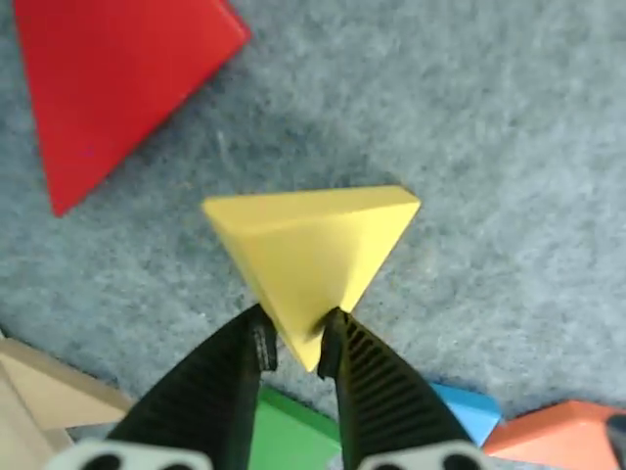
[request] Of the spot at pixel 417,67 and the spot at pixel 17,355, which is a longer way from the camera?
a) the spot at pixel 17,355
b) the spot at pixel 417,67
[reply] a
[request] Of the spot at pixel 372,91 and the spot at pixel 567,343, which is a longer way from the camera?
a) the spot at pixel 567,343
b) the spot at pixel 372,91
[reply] a
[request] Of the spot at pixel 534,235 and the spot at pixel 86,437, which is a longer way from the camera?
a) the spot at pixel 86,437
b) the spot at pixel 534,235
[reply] a
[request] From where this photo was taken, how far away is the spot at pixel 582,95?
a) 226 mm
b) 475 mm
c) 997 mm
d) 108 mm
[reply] d
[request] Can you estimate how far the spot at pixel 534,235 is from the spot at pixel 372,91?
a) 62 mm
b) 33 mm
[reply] a
